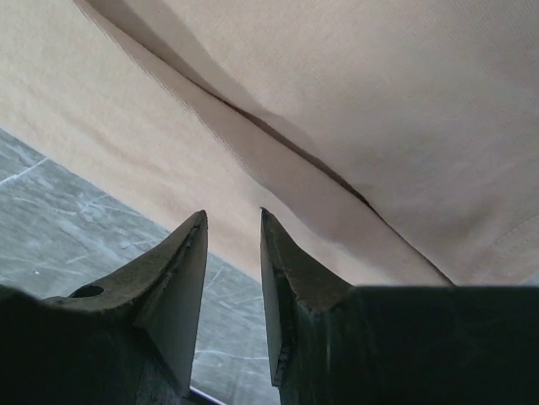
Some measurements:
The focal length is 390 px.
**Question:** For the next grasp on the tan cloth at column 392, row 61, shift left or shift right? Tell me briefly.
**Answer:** Right, I think.

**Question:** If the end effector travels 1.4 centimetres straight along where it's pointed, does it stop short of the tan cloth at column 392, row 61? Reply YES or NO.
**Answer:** YES

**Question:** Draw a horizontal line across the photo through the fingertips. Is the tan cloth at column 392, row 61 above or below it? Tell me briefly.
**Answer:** In the photo, the tan cloth at column 392, row 61 is above the fingertips.

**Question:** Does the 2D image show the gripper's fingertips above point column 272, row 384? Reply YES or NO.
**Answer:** YES.

